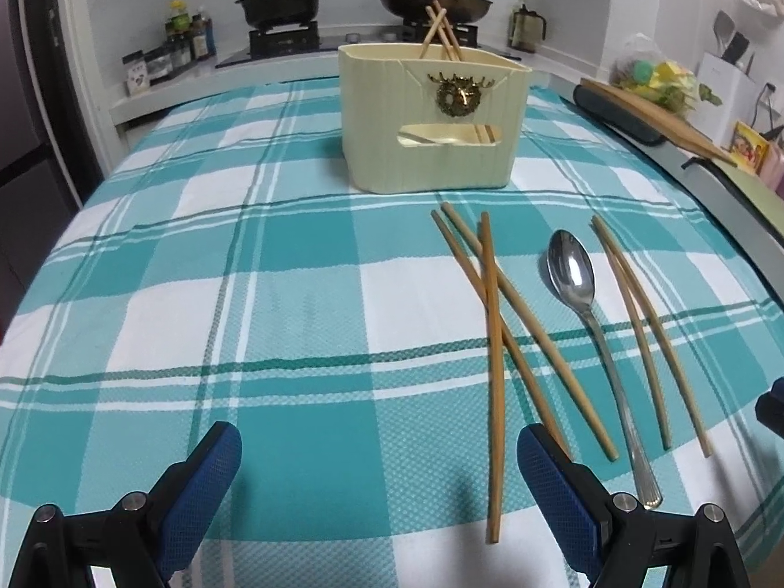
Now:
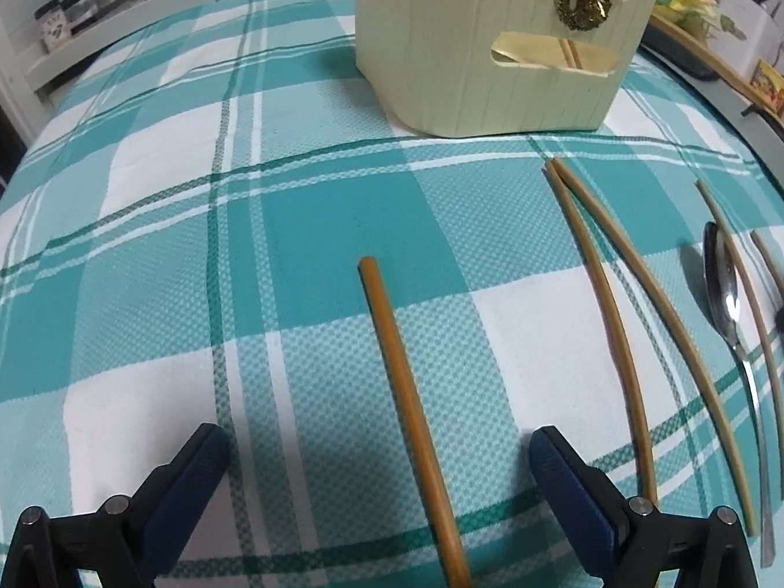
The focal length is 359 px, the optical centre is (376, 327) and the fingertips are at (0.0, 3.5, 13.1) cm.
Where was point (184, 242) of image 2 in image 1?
[220, 234]
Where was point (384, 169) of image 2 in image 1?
[335, 209]
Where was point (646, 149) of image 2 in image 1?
[545, 198]
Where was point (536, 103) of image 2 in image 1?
[440, 170]
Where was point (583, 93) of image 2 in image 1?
[477, 160]
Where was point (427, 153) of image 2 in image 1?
[364, 202]
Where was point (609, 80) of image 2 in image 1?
[498, 148]
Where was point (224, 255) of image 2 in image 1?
[240, 240]
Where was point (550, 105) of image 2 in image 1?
[452, 170]
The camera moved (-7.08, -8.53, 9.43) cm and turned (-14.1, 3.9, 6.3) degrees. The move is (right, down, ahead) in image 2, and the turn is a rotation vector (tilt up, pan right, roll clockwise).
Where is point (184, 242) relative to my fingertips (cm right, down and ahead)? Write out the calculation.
In image 1: (220, 234)
Lens distortion: large, but it mostly cancels out here
Corrected for the turn = (220, 234) rotated by (14.1, -3.9, -6.3) degrees = (157, 148)
Shift in y = 148 - 242 = -94 px
Pixels from centre = 148 - 327 = -179 px
Depth = (focal length * move down - pixels from centre * move ahead) / shift = (359 * (-8.53) - (-179) * 9.43) / (-94) = (-3062.27 - (-1687.97)) / (-94) = -1374.3 / (-94) = 14.6 cm
Right of the camera: about -8.9 cm
Down from the camera: about -4.0 cm
From the fingertips = (right, down, depth) - fingertips = (-8.9, -4.0, 14.6) - (0.0, 3.5, 13.1) = (-8.9, -7.5, 1.5) cm
Would closing now pinch that exact spot? no
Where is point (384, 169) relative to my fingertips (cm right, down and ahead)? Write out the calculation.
In image 1: (335, 209)
Lens distortion: small
Corrected for the turn = (335, 209) rotated by (14.1, -3.9, -6.3) degrees = (284, 106)
Shift in x = 284 - 384 = -100 px
Pixels from centre = 284 - 376 = -92 px
Depth = (focal length * move right - pixels from centre * move ahead) / shift = (359 * (-7.08) - (-92) * 9.43) / (-100) = (-2541.72 - (-867.56)) / (-100) = -1674.16 / (-100) = 16.7 cm
Right of the camera: about 0.4 cm
Down from the camera: about -7.9 cm
From the fingertips = (right, down, depth) - fingertips = (0.4, -7.9, 16.7) - (0.0, 3.5, 13.1) = (0.4, -11.4, 3.6) cm
Would closing now pinch that exact spot? no
